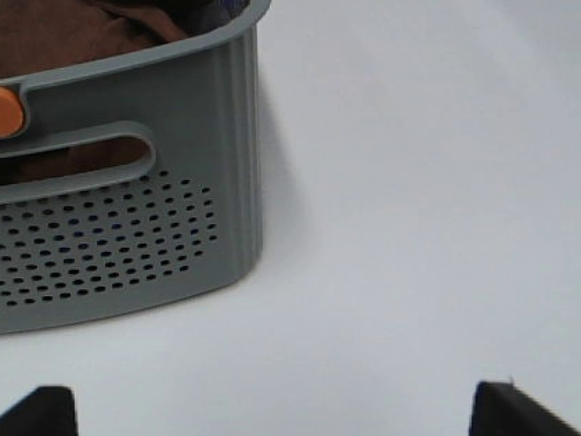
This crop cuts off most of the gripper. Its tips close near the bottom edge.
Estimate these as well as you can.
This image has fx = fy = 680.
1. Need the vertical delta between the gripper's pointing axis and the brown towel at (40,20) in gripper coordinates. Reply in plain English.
Go 0.056 meters up.
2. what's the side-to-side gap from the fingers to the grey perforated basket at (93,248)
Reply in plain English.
0.094 meters left to line up with the grey perforated basket at (93,248).
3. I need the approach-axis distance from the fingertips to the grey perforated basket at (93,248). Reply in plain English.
0.253 meters ahead.
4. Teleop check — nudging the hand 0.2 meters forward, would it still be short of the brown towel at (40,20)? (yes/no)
Yes
